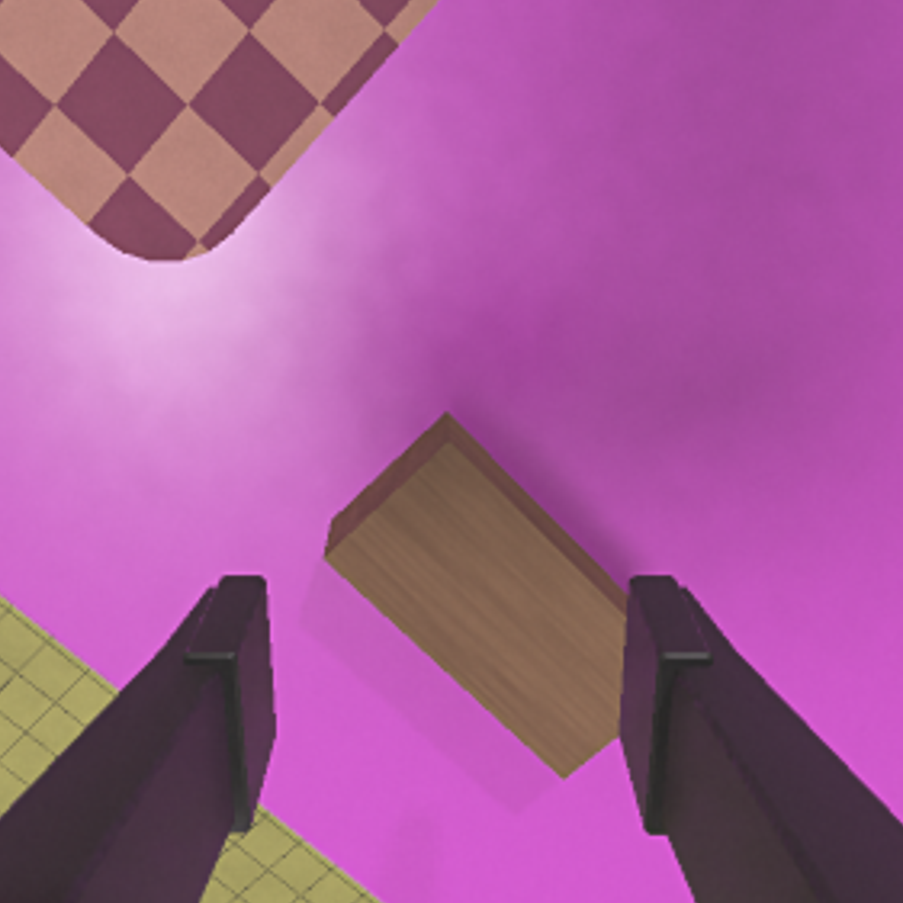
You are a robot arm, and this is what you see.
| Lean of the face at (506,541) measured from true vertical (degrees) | 90 |
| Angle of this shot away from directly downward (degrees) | 16 |
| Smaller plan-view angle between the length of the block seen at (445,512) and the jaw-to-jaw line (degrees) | 46 |
